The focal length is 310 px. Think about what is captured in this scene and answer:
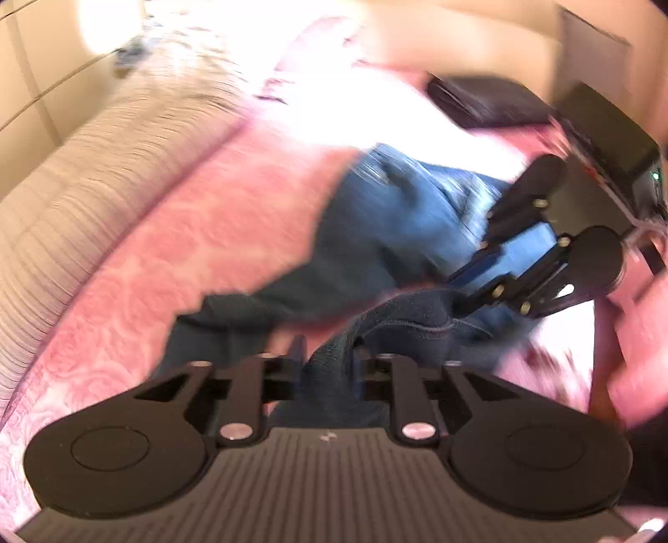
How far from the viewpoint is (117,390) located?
340 mm

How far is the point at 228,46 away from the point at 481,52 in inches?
31.42

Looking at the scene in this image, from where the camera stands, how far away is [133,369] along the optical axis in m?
0.361

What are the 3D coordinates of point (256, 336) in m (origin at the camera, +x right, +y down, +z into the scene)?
(-0.094, 0.075, 0.372)

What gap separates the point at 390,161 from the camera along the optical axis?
0.506m

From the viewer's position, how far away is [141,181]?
1.677ft

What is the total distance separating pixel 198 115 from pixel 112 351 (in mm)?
540

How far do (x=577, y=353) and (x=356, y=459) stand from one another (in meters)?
0.433

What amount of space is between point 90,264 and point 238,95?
537 millimetres

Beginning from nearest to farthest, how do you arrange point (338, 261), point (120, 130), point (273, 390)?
point (273, 390)
point (338, 261)
point (120, 130)

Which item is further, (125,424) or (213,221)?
(213,221)

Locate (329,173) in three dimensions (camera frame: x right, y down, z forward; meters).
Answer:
(-0.006, -0.194, 0.564)

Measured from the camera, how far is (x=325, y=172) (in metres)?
0.567

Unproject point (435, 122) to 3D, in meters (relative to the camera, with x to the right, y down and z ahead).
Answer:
(0.255, -0.381, 0.671)

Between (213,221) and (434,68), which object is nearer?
(213,221)

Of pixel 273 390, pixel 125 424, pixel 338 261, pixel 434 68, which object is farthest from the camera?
pixel 434 68

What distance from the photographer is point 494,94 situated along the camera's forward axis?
648mm

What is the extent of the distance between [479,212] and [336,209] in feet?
0.757

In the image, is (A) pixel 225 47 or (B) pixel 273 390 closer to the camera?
(B) pixel 273 390

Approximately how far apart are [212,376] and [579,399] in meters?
0.430

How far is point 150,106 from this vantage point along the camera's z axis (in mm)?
636

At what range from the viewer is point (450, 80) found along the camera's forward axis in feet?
2.203

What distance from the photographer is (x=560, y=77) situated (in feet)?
2.129
